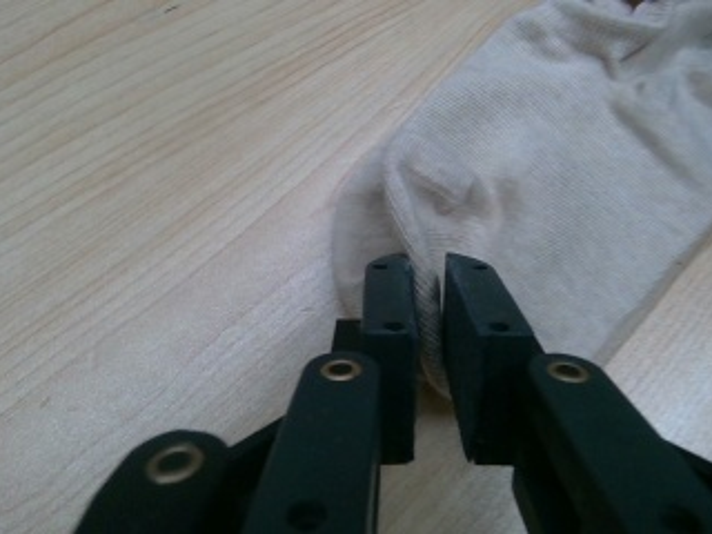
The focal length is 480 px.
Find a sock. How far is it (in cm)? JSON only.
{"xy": [559, 170], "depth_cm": 13.7}
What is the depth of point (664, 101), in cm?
16.0
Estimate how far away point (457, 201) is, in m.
0.13
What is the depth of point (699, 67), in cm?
16.6
